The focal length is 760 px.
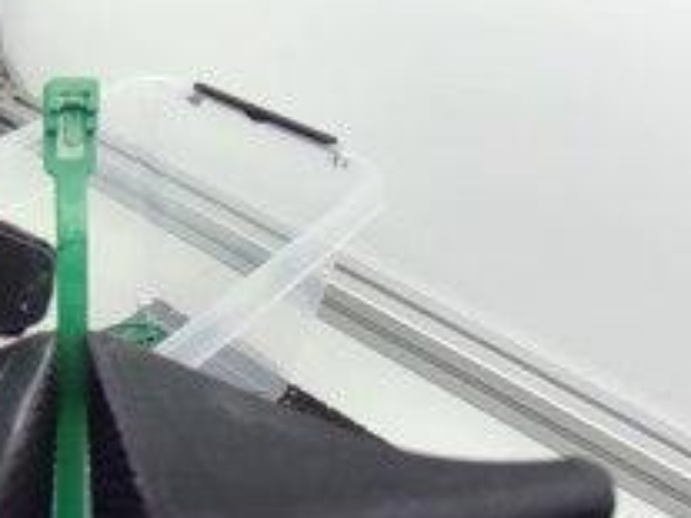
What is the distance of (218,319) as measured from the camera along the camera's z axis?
321 mm

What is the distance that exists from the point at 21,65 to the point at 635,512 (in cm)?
72.5

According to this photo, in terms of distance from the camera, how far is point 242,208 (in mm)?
504

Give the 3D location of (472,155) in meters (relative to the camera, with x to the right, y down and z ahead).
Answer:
(0.092, -0.069, 0.533)

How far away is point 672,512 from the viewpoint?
1.661 feet

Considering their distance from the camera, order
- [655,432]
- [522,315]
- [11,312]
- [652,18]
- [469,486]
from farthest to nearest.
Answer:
1. [522,315]
2. [655,432]
3. [652,18]
4. [11,312]
5. [469,486]

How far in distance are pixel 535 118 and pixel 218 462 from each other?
0.47m

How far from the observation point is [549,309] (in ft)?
1.82

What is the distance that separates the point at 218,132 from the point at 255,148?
0.099ft

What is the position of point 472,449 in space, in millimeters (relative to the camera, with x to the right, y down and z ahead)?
(97, 135, 532)

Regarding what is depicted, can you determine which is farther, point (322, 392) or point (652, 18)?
point (322, 392)

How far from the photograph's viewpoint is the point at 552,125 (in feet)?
1.61

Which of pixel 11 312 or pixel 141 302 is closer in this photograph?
pixel 11 312

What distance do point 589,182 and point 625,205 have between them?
0.03 metres

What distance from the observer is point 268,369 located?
18.68 inches

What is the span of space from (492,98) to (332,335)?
8.63 inches

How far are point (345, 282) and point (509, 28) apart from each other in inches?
9.20

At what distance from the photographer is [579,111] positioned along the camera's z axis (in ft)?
1.56

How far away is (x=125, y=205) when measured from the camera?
516 millimetres

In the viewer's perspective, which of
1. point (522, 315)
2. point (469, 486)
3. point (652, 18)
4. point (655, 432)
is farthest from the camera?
point (522, 315)

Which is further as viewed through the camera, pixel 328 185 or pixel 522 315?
pixel 522 315

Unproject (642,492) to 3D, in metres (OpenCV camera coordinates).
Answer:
(0.230, 0.172, 0.516)

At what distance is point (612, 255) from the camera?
1.669 feet
